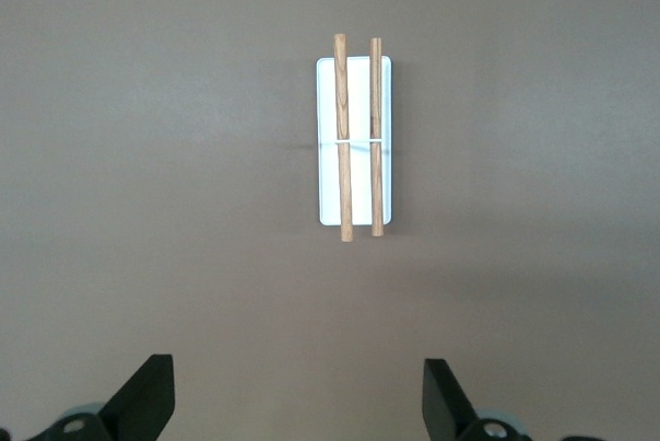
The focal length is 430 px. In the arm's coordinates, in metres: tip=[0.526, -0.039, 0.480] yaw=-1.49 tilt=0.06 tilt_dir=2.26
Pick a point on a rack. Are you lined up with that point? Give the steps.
Rack: pixel (356, 141)
Where the gripper would land: (334, 225)
Offset right in the image: about 0.034 m
Offset up in the image: about 0.117 m
Image right, in the arm's axes = (cos(yaw), sin(yaw)) = (cos(-1.49), sin(-1.49)) = (0.081, -0.997)
Image up, in the arm's axes = (-sin(yaw), cos(yaw)) = (0.997, 0.081)
Move = offset right * image right + offset up * image up = 0.034 * (0.081, -0.997) + 0.117 * (0.997, 0.081) = (0.119, -0.024) m
Target = tip + move = (0.526, -0.039) + (0.119, -0.024) = (0.645, -0.063) m
Length of the move = sqrt(0.119^2 + (-0.024)^2) = 0.121 m
Lined up (within 0.02 m)? 0.121 >= 0.02, so no
